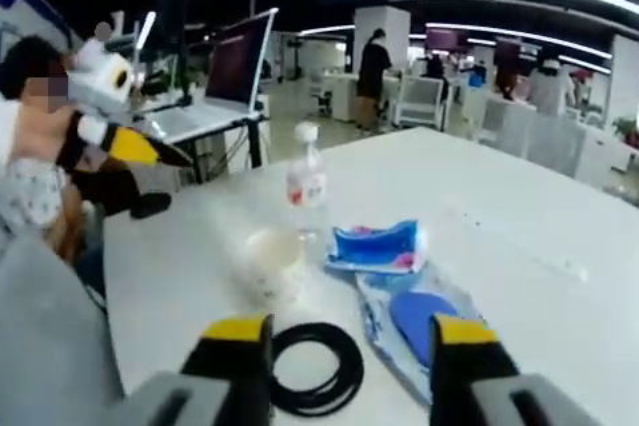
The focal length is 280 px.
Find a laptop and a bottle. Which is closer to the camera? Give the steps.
Laptop: at (228, 103), depth ≈ 64.1 cm
Bottle: at (304, 176), depth ≈ 38.4 cm
Depths: 38.4 < 64.1
Closer to the camera: bottle
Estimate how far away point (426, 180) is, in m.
0.664
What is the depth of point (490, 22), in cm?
424.0
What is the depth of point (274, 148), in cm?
309.3
